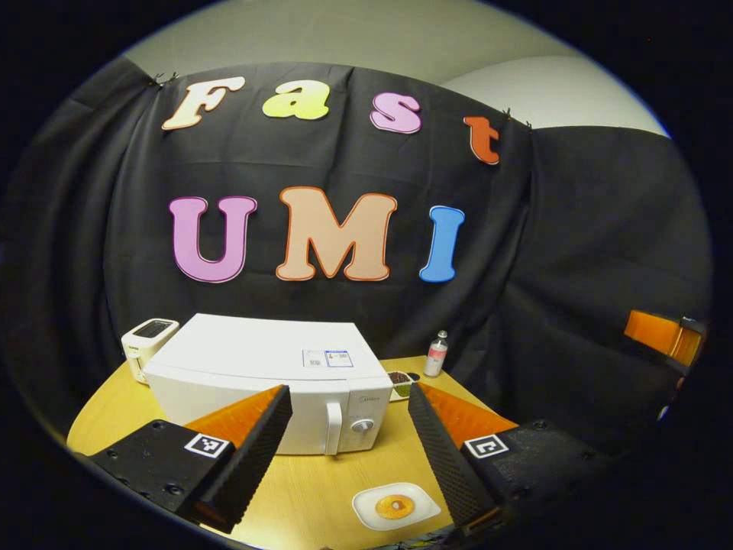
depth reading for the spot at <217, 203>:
60.6 cm
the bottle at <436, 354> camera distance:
70.6 cm
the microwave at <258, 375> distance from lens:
30.8 cm
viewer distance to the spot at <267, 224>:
64.0 cm
